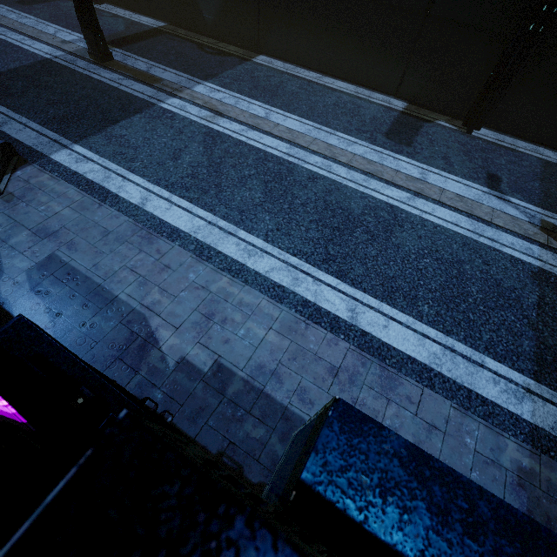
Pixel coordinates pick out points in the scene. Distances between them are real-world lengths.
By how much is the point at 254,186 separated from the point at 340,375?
4665 mm

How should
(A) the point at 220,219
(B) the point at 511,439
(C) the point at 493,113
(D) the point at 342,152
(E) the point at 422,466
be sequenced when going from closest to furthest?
(E) the point at 422,466 < (B) the point at 511,439 < (A) the point at 220,219 < (D) the point at 342,152 < (C) the point at 493,113

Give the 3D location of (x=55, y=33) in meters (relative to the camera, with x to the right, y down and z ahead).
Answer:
(-8.87, -9.73, 11.06)

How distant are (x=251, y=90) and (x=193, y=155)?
4.28 meters

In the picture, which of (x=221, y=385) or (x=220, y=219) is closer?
(x=221, y=385)

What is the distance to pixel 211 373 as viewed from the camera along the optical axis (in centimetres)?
414

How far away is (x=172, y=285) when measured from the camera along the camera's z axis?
195 inches

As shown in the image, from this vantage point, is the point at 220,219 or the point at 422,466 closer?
the point at 422,466

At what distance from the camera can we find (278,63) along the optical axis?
11.1 metres

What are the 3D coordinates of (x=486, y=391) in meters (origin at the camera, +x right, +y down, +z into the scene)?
(3.25, 1.75, 4.34)

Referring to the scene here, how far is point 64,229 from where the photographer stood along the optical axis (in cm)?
547

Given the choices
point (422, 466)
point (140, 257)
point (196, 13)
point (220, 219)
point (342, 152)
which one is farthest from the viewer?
point (196, 13)

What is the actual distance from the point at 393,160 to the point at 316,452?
339 inches

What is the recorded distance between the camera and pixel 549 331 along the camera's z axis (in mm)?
5055

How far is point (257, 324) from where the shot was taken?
4660 millimetres

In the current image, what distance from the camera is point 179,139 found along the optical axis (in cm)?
755

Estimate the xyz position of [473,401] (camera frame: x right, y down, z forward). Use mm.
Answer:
(2952, 1869, 4227)

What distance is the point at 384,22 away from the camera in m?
8.98

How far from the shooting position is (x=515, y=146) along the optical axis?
8859 millimetres

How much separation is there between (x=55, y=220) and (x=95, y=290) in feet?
6.78

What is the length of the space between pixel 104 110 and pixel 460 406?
11011mm

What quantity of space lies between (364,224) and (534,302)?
3582mm

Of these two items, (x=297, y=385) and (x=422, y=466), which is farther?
(x=297, y=385)
